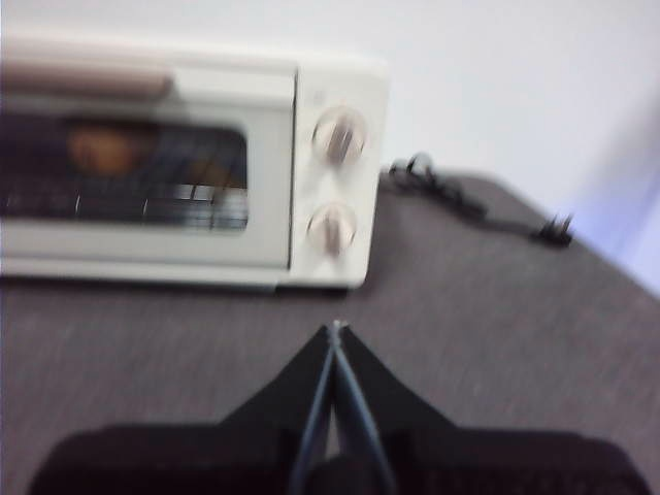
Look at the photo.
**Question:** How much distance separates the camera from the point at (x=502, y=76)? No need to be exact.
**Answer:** 761 millimeters

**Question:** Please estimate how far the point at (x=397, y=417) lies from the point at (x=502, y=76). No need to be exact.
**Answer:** 788 millimeters

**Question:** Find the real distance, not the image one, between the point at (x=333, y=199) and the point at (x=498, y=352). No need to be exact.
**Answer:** 179 millimeters

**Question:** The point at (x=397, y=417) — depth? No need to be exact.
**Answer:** 82 millimeters

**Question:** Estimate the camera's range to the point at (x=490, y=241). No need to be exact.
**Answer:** 570 millimeters

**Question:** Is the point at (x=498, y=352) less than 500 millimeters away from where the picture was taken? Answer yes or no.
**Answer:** yes

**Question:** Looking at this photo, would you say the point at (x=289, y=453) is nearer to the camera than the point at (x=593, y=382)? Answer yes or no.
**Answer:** yes

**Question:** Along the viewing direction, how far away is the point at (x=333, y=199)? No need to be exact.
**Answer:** 354 millimeters

